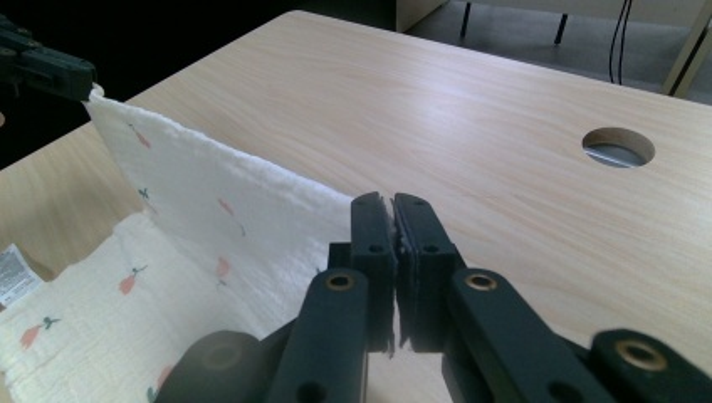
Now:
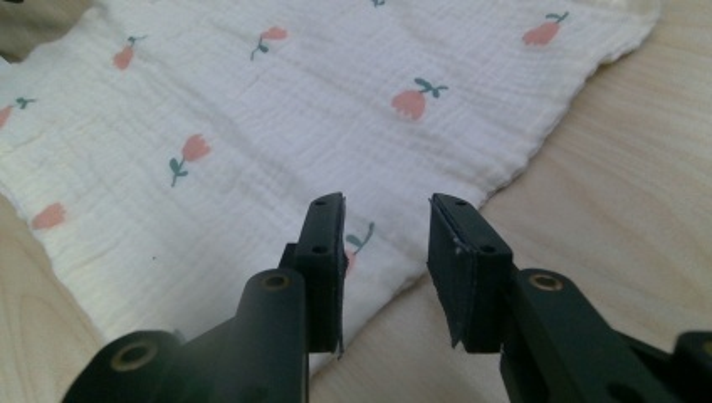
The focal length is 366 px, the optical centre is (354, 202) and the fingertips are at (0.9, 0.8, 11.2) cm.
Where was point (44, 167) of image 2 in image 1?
[55, 388]
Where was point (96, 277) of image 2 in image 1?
out of view
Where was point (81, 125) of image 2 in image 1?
[89, 347]
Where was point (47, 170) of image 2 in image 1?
[56, 392]
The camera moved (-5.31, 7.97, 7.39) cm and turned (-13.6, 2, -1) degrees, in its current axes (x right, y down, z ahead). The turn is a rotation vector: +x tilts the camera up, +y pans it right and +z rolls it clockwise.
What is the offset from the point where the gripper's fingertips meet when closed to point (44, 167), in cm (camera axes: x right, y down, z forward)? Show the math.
In image 1: (55, 388)
Lens distortion: small
Corrected for the turn = (55, 388) rotated by (13.6, -2, 1) degrees = (57, 287)
Disparity in y = 287 − 167 = 120 px
Pixels from centre = 287 − 202 = 85 px
Depth = (focal length × move down − pixels from centre × move ahead) / disparity = (366 × 7.97 − 85 × 7.39) / 120 = (2917.02 − 628.15) / 120 = 2288.87 / 120 = 19.1 cm
Right of the camera ≈ -16.4 cm
Down from the camera ≈ -1.9 cm
From the fingertips = (right, down, depth) − fingertips = (-16.4, -1.9, 19.1) − (0.9, 0.8, 11.2) = (-17.3, -2.7, 7.9) cm
Would the fingertips close on that exact spot? no
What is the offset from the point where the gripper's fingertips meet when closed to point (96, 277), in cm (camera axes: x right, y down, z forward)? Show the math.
In image 1: out of view, so can't triangulate
Depth by eye ≈ 15.0 cm
Right of the camera = (x − centre x) × depth / focal length = (96 − 354) × 15.0 / 366 = -10.6 cm
Down from the camera = (y − centre y) × depth / focal length = (277 − 202) × 15.0 / 366 = 3.1 cm
From the fingertips = (right, down, depth) − fingertips = (-10.6, 3.1, 15.0) − (0.9, 0.8, 11.2) = (-11.5, 2.3, 3.8) cm
Would the fingertips close on that exact spot? no
